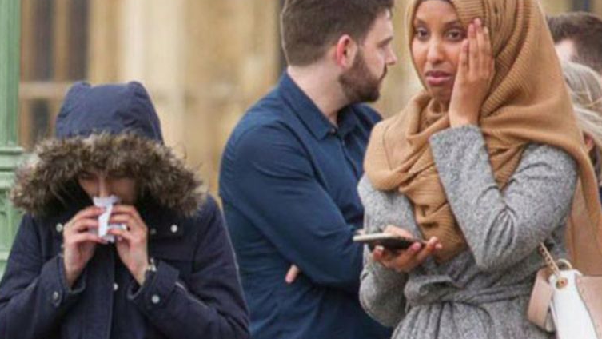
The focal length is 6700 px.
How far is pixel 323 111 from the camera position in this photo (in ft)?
47.2

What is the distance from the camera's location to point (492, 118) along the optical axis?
475 inches

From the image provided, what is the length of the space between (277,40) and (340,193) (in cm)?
6351

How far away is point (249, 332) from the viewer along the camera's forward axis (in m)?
13.4

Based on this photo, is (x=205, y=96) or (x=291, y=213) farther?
(x=205, y=96)

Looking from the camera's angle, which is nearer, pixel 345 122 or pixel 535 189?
pixel 535 189

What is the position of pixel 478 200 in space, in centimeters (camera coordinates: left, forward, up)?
(-32, 1190, -5)

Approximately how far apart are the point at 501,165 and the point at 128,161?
896 millimetres

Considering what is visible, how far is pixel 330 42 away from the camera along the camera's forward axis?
14460 mm

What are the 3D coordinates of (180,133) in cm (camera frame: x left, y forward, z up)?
(136, 7534, 41)

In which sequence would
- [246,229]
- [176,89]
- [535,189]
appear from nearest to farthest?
[535,189] → [246,229] → [176,89]

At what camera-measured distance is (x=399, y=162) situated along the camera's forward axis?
12.2 metres

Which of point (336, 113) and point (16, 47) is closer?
point (336, 113)

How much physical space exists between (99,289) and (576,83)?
1033 mm

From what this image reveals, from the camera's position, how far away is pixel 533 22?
12099 millimetres

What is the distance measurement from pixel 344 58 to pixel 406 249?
253cm

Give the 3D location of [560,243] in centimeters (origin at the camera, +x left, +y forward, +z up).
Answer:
(-47, 1219, -13)

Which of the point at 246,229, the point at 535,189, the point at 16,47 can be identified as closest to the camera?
the point at 535,189

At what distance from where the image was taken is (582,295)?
469 inches

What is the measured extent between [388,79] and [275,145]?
61056 mm

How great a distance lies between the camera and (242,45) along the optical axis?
78.8 metres

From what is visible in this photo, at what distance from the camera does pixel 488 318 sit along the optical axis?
1201 centimetres

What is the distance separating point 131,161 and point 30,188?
29 cm
